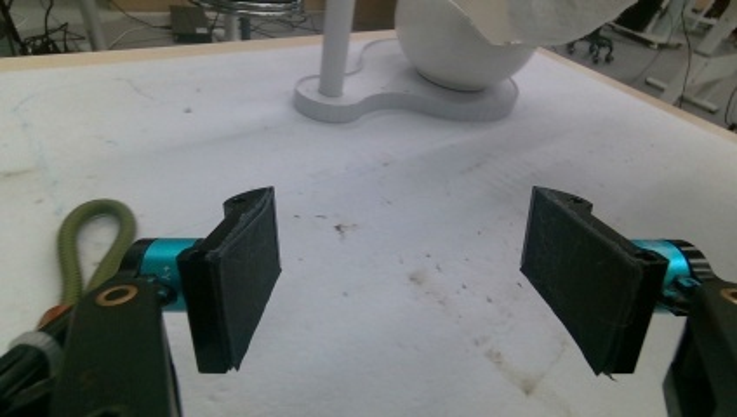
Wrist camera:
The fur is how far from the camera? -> Not in frame
Point to the white bowl. -> (x=461, y=52)
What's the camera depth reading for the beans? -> Not in this picture
